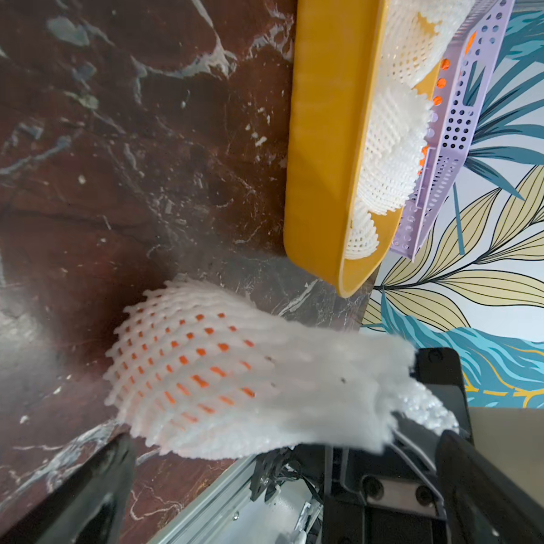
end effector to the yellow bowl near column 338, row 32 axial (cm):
15.2
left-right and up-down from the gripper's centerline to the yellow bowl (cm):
right by 3.1, up by 12.4
